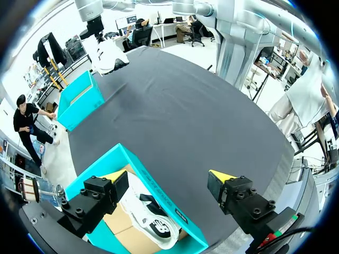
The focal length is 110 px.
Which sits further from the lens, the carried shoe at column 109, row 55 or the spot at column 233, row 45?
The spot at column 233, row 45.
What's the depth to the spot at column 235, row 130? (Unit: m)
0.431 m.
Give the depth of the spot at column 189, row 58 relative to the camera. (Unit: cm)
214.3 cm.
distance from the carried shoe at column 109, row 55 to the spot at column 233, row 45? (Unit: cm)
83.1 cm.
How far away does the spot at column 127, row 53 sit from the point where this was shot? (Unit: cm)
94.2 cm.
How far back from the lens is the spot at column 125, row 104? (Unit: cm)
54.6 cm.
